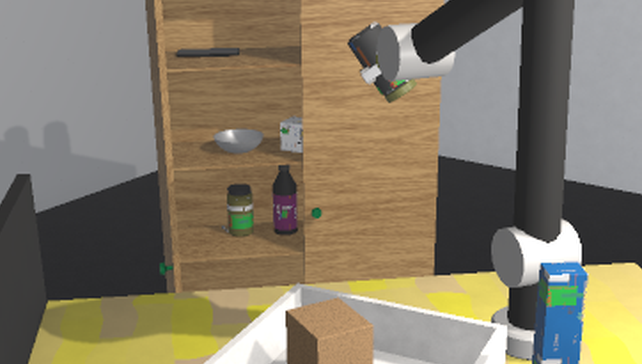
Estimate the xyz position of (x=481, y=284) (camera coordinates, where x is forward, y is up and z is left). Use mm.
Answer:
(1442, -164, -254)

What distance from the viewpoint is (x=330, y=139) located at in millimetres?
2229

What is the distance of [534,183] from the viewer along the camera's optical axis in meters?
1.17

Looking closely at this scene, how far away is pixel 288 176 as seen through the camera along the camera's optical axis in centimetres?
240.7

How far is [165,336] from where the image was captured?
128.5cm

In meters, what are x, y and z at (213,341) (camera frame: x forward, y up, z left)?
(1.270, -0.227, 0.153)

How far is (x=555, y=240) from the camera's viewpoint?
46.85 inches

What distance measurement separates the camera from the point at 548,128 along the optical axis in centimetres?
114.2

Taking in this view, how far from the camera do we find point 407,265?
237.0cm

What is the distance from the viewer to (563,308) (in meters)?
1.03

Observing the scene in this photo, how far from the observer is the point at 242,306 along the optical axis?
1.38 m

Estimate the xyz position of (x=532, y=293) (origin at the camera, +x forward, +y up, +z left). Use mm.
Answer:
(1208, -149, -281)
